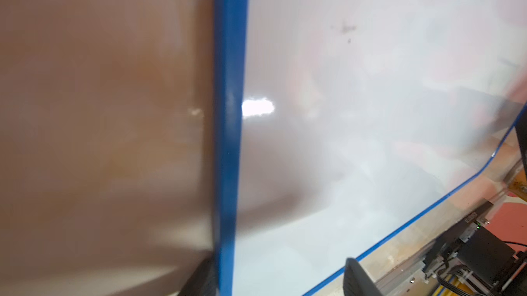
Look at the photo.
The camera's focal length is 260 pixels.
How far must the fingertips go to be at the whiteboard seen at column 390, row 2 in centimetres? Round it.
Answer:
Approximately 9 cm.
